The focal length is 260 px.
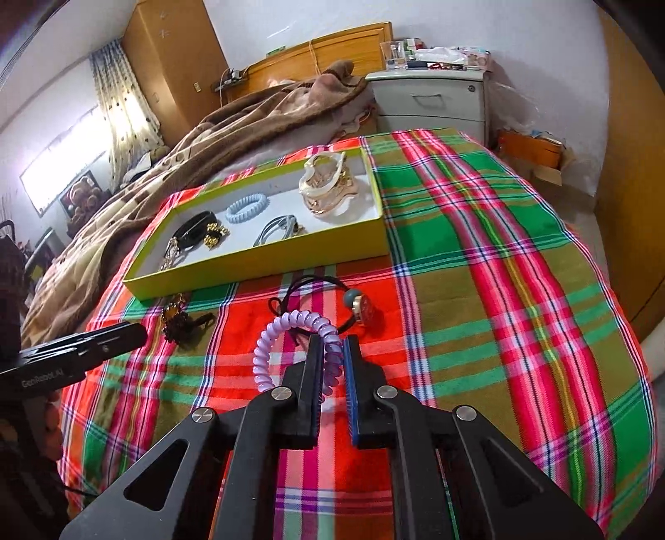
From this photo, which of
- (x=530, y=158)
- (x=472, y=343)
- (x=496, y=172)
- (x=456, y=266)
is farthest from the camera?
(x=530, y=158)

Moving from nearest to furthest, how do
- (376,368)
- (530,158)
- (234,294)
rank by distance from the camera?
(376,368)
(234,294)
(530,158)

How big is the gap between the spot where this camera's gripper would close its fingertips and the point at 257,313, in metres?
0.074

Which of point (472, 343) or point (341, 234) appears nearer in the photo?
point (472, 343)

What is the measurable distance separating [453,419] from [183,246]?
0.299 m

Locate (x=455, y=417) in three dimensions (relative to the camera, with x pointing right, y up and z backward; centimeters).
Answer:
(3.8, -4.2, -6.3)

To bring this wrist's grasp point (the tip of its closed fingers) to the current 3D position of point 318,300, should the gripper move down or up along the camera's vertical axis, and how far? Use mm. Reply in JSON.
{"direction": "up", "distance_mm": 22}

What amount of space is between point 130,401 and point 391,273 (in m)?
0.238

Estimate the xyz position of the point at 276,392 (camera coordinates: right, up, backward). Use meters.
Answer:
(-0.018, -0.037, -0.076)

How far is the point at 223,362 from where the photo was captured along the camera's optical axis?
0.512ft

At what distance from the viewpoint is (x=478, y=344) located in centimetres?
12.3

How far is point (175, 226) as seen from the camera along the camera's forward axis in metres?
0.312

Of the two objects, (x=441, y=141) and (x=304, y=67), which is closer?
(x=441, y=141)

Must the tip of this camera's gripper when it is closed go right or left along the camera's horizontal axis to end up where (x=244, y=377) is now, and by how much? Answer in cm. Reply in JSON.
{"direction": "left", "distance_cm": 5.5}

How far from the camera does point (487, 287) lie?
143 millimetres

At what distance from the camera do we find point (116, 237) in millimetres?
418

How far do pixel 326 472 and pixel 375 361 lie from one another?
6.7 cm

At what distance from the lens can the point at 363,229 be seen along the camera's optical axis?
0.166 m

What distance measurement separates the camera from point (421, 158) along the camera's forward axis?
10.75 inches

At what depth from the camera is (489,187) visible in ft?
0.673

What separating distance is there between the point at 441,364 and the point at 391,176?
21.3 centimetres

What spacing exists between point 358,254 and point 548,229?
6.64 inches

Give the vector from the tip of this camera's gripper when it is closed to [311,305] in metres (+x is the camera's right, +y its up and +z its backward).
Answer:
(-0.014, 0.018, -0.042)

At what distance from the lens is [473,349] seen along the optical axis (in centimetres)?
12.2

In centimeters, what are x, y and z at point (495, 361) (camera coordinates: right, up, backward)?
(9.0, -4.5, -11.3)

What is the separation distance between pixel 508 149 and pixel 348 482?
1.110 m

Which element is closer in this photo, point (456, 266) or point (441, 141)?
point (456, 266)
